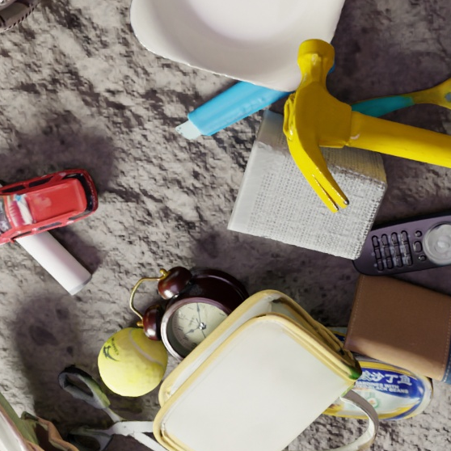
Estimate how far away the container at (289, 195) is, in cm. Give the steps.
Opposite edges: (244, 169), (376, 212)
Real span ≈ 11.9 cm
Apparent span = √((376 - 244)² + (212 - 169)²) = 139 px
Focal length ≈ 740 px
Distance = focal length × real span / apparent span = 740 × 11.9 / 139 = 63.4 cm
